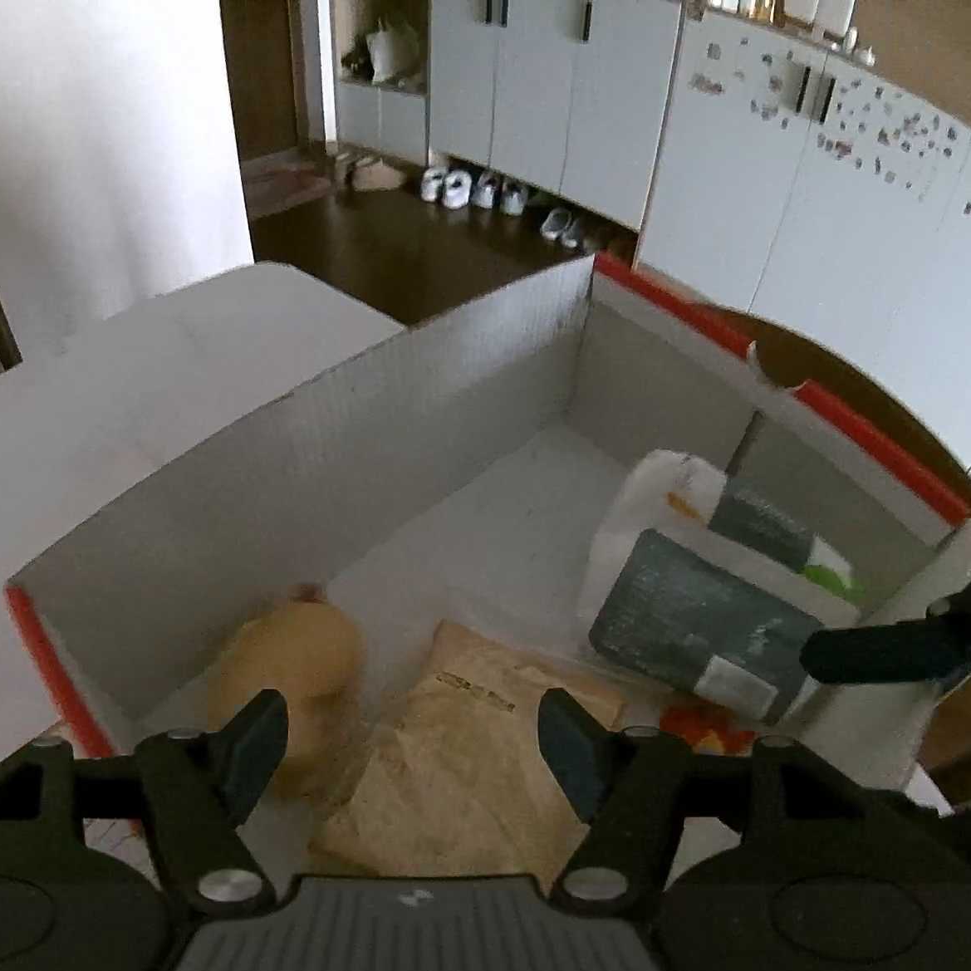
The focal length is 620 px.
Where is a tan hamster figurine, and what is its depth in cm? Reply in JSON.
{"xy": [302, 650], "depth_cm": 20.9}
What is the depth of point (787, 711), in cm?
20.9
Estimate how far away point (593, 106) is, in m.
1.45
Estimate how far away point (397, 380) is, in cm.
22.5
